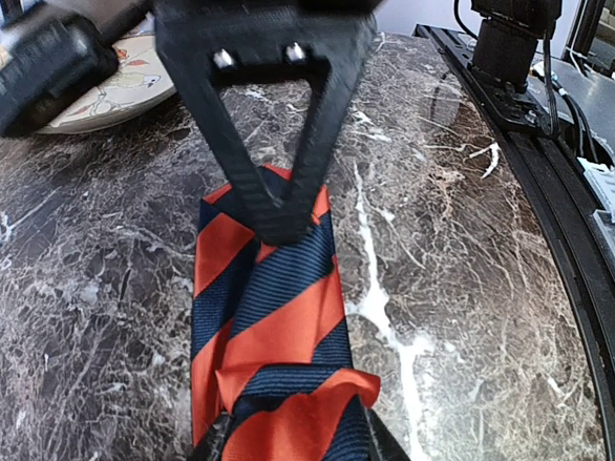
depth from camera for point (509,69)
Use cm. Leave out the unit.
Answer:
29.3
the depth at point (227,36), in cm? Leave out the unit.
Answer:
9.1
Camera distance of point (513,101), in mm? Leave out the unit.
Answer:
281
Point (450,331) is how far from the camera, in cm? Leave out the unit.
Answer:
14.6
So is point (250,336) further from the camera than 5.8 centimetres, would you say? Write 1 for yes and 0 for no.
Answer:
1
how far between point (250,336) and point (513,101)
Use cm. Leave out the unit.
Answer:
30.6
